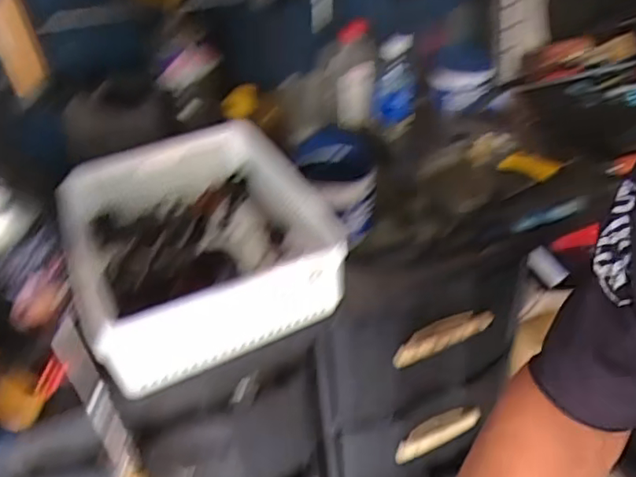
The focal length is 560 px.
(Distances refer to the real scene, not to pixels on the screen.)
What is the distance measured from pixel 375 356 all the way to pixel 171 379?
300 mm

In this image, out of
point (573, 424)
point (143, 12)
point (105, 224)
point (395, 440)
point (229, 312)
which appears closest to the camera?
point (573, 424)

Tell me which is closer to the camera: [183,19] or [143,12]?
[143,12]

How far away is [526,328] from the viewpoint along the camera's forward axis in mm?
1023

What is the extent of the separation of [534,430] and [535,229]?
0.390 meters

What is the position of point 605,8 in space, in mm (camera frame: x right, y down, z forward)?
(535, -428, 1041)

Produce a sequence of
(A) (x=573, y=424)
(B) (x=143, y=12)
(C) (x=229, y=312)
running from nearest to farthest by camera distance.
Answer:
(A) (x=573, y=424) → (C) (x=229, y=312) → (B) (x=143, y=12)

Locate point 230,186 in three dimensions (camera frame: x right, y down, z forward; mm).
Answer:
(-125, -75, 805)

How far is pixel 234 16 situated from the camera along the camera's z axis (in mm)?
780

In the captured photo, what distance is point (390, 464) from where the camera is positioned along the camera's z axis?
86.3cm

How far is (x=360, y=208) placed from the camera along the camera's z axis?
2.223ft

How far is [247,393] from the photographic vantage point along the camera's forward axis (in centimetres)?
60.7

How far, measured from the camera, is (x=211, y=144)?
0.753 meters

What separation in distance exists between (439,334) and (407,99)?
39.7 cm

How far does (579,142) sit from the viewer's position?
2.988ft

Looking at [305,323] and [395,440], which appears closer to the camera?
[305,323]

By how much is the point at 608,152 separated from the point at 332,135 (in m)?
0.421

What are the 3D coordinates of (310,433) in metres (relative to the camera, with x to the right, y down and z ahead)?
(-0.010, 0.255, 0.739)

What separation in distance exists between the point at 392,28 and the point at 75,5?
55.7 centimetres

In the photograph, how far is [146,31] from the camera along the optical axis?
2.287ft

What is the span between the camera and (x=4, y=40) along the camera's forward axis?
0.474 meters

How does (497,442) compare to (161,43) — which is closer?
(497,442)

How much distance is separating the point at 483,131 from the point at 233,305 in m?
0.583
